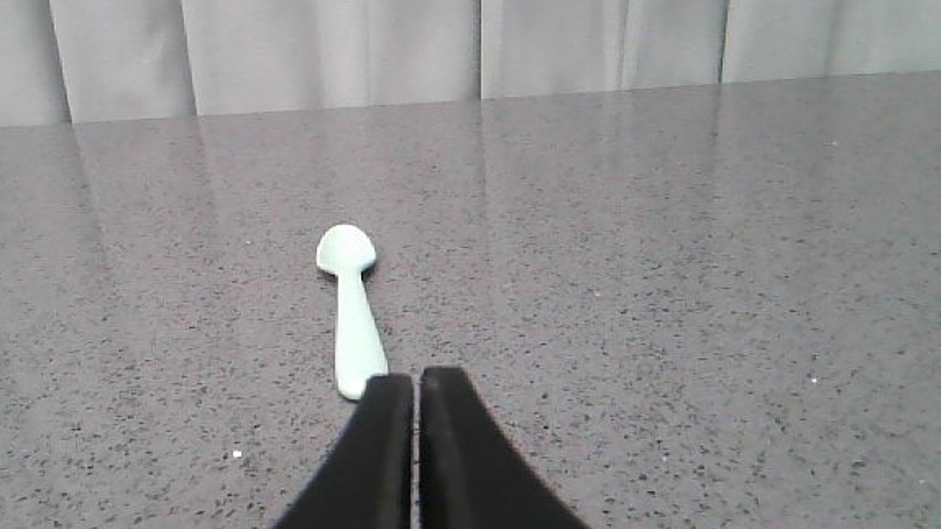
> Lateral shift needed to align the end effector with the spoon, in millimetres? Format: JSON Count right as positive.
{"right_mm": -28}
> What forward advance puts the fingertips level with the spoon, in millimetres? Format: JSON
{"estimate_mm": 299}
